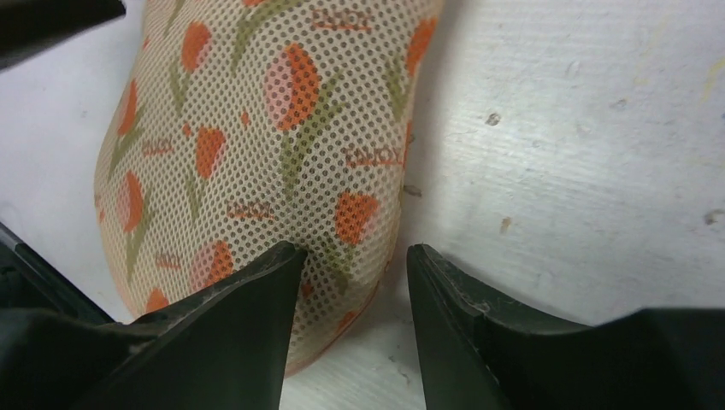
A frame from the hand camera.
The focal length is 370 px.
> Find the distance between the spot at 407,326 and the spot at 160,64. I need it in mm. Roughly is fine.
Approximately 169 mm
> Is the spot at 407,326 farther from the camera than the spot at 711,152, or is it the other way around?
The spot at 407,326
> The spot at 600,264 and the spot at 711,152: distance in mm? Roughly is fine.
Approximately 48 mm
